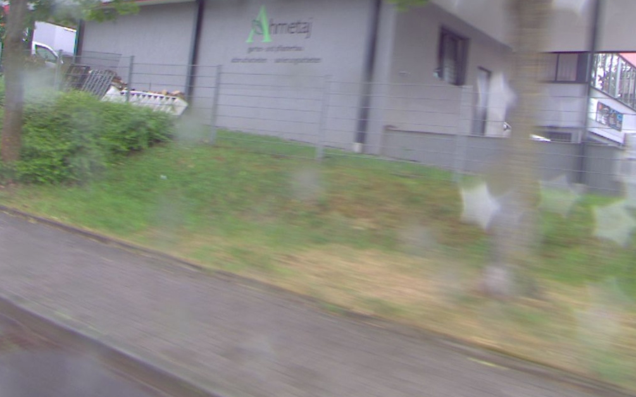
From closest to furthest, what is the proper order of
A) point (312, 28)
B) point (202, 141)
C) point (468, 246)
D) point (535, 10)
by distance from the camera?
point (535, 10)
point (468, 246)
point (202, 141)
point (312, 28)

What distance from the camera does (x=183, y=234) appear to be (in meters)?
8.11

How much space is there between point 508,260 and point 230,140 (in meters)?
7.65

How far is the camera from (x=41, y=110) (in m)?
12.1

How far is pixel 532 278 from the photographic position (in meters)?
5.64

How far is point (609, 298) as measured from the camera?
625 cm

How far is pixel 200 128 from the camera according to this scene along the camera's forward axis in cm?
1425

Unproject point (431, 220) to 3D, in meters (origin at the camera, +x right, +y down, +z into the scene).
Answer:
(1.52, 0.28, 8.34)

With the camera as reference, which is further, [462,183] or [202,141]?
[202,141]

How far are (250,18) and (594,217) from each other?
10201mm

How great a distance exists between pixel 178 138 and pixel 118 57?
7699 mm

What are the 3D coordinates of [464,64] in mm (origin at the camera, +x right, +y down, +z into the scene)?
(3755, -3284, 15649)

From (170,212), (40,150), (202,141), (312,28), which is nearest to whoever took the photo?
(170,212)

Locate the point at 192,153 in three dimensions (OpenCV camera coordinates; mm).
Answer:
(-2306, -810, 11485)

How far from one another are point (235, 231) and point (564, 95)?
20381 mm

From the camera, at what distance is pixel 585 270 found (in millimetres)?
7008

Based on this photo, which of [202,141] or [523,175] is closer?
[523,175]

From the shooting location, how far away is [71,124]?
11.8 metres

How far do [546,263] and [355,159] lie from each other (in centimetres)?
431

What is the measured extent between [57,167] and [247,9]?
6758 mm

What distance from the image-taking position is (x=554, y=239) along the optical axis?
761cm

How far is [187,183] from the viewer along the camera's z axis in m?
10.3

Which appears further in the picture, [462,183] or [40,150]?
[40,150]
